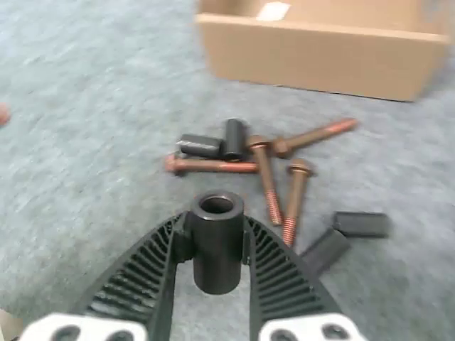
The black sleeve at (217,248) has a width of 0.019 metres.
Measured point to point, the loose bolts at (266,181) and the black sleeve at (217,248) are 0.136 metres apart.
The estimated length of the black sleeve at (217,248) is 0.043 metres.
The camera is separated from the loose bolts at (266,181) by 0.250 metres.
